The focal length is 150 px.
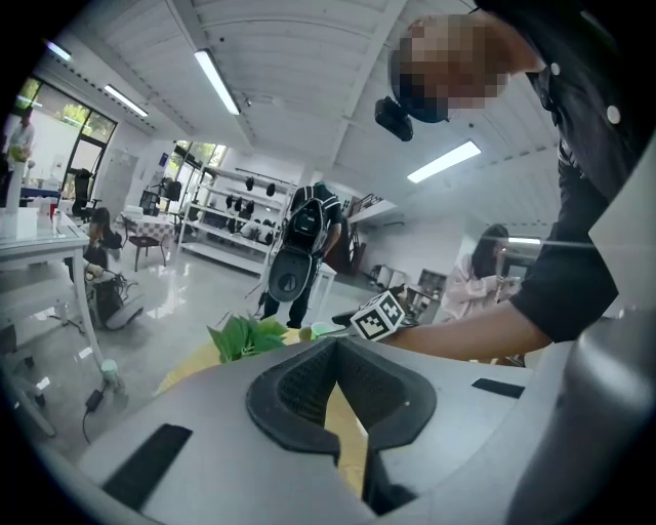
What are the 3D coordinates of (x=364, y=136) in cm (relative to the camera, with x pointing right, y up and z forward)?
(51.4, 197.4, 205.8)

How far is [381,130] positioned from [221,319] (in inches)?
122.98

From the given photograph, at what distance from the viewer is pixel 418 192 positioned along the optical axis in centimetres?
308.9

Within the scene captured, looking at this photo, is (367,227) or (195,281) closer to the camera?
(195,281)

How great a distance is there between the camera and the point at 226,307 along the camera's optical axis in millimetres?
1542

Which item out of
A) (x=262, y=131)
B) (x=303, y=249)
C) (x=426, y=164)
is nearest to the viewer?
(x=303, y=249)

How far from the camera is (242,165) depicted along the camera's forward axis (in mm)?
6476

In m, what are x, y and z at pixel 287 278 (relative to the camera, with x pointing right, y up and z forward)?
(-0.380, -0.152, 1.291)

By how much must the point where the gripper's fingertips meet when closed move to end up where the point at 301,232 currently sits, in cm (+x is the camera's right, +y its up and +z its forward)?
(-26.5, 29.7, 118.8)

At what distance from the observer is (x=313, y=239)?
1.328 m

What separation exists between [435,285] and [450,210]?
1.887 m

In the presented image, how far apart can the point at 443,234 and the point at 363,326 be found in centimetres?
430.7

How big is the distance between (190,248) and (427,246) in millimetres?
5609

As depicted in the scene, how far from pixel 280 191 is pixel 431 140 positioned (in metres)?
2.766

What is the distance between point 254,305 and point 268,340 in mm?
1813

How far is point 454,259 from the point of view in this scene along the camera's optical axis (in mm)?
3042

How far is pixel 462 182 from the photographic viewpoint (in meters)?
2.077

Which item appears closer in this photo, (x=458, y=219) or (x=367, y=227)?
(x=458, y=219)

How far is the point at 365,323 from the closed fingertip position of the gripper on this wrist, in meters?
0.195

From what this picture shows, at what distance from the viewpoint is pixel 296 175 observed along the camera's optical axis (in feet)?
21.752

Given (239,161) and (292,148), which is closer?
(292,148)

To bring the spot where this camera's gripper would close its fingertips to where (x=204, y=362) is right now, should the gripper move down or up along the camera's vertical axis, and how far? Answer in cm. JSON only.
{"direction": "down", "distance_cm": 16.4}

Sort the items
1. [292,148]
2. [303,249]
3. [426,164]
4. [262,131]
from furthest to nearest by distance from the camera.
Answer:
[292,148] > [262,131] > [426,164] > [303,249]

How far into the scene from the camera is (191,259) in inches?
90.88

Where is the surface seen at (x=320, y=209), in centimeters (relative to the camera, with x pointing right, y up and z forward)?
(-9.9, 43.4, 127.7)

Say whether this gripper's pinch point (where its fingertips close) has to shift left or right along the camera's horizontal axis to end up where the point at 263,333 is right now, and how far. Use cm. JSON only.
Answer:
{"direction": "left", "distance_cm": 15.8}

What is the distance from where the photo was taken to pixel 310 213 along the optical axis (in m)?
1.279
